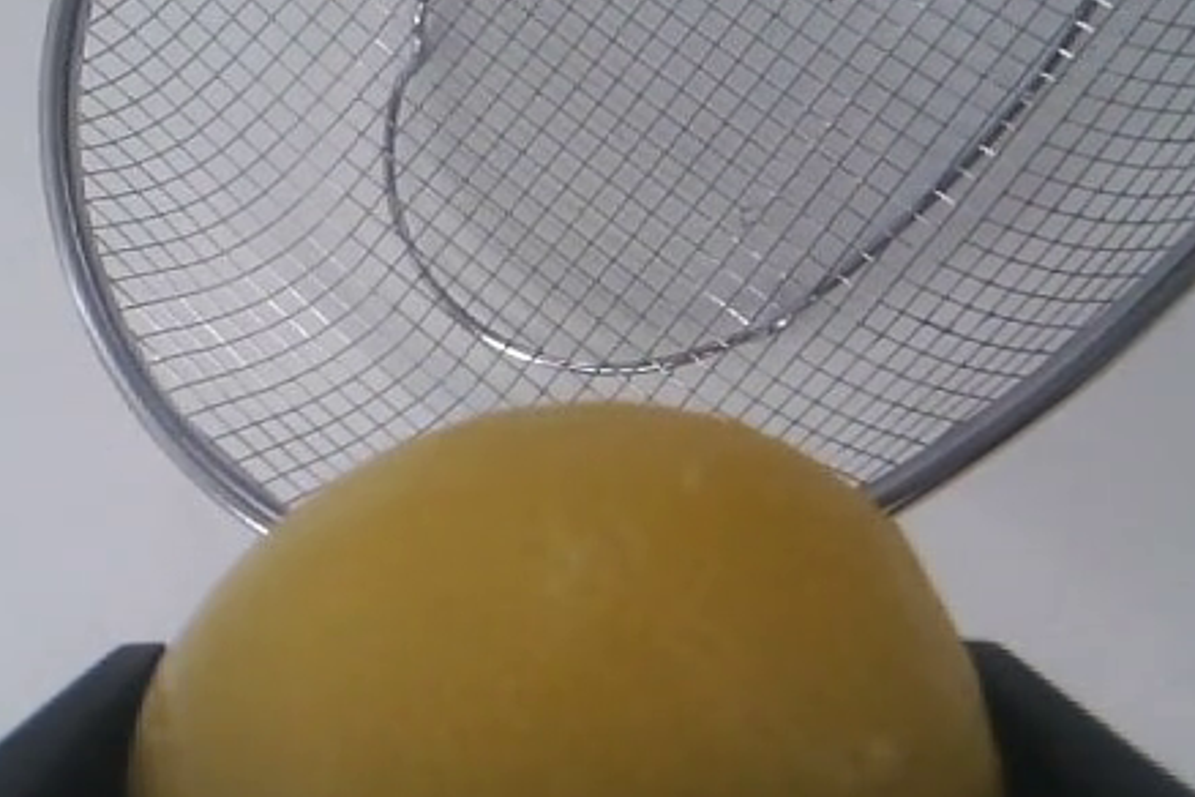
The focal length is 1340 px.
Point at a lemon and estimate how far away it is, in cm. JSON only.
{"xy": [563, 768], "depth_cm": 8.1}
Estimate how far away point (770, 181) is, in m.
0.293
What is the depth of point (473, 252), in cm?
30.5
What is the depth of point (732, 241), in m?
0.294
